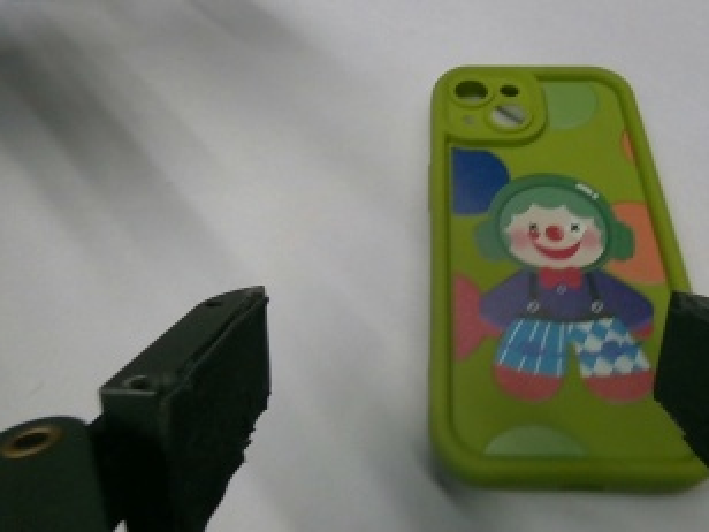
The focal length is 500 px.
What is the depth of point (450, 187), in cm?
16.8
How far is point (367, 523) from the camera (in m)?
0.127
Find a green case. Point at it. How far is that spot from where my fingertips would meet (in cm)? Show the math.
Where the fingertips would meet: at (453, 305), depth ≈ 11.2 cm
Green case: at (558, 270), depth ≈ 15.0 cm
Forward = object depth - fingertip depth = 15.0 - 11.2 = 3.8 cm
Right of the fingertips ≈ 3.4 cm
Down from the fingertips ≈ -0.8 cm
Straight-line distance = √(forward² + right² + down²) = √(3.8² + 3.4² + (-0.8)²) = 5.2 cm
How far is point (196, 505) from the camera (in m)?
0.068
